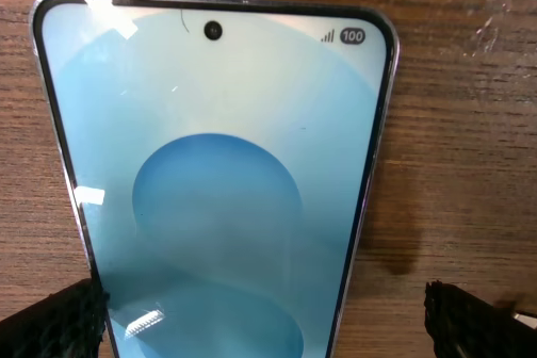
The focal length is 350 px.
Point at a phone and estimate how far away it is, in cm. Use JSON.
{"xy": [218, 95], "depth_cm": 7.1}
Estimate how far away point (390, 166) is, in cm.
8.8
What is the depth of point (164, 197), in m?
0.082
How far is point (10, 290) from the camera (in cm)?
10.6
